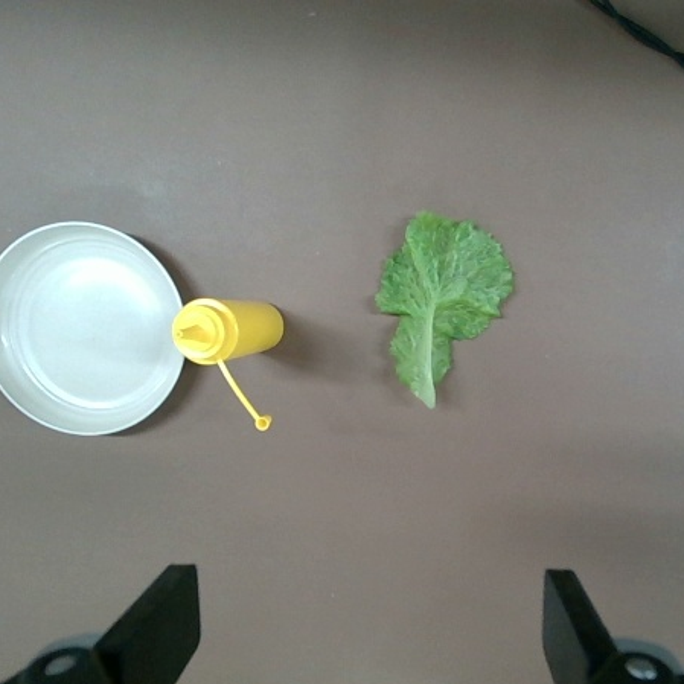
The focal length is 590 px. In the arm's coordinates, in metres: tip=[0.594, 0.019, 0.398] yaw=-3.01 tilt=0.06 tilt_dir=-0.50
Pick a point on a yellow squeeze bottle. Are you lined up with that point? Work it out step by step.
Yellow squeeze bottle: at (217, 331)
Spot straight below the gripper: (418, 399)
Error right in the image ≈ -0.136 m
Error up in the image ≈ 0.066 m
Image right, in the arm's axes = (cos(yaw), sin(yaw)) = (cos(-3.01), sin(-3.01)) = (-0.991, -0.131)
Image up, in the arm's axes = (-sin(yaw), cos(yaw)) = (0.131, -0.991)
Move = error right * image right + error up * image up = -0.136 * (-0.991, -0.131) + 0.066 * (0.131, -0.991) = (0.143, -0.048) m
New position = tip + move = (0.594, 0.019) + (0.143, -0.048) = (0.737, -0.029) m
Length of the move = sqrt(0.143^2 + (-0.048)^2) = 0.151 m
Lined up (within 0.02 m)? 0.151 >= 0.02, so no
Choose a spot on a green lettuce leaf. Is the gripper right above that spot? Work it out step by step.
Green lettuce leaf: at (447, 282)
Spot straight below the gripper: (418, 399)
Error right in the image ≈ 0.027 m
Error up in the image ≈ 0.105 m
Image right, in the arm's axes = (cos(yaw), sin(yaw)) = (cos(-3.01), sin(-3.01)) = (-0.991, -0.131)
Image up, in the arm's axes = (-sin(yaw), cos(yaw)) = (0.131, -0.991)
Move = error right * image right + error up * image up = 0.027 * (-0.991, -0.131) + 0.105 * (0.131, -0.991) = (-0.013, -0.108) m
New position = tip + move = (0.594, 0.019) + (-0.013, -0.108) = (0.581, -0.089) m
Length of the move = sqrt((-0.013)^2 + (-0.108)^2) = 0.109 m
Lined up (within 0.02 m)? 0.109 >= 0.02, so no
